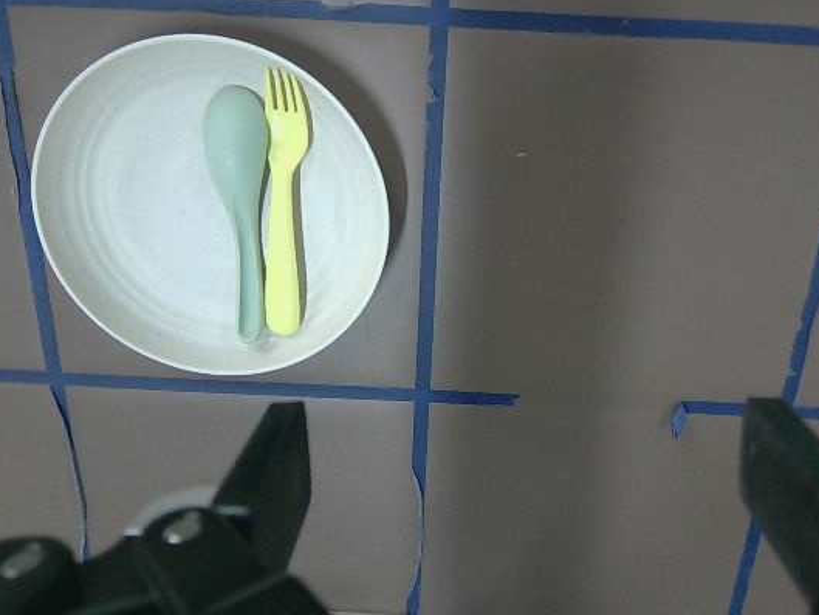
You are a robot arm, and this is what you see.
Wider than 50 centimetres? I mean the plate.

Nope

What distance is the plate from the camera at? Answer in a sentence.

It's about 43.1 centimetres away.

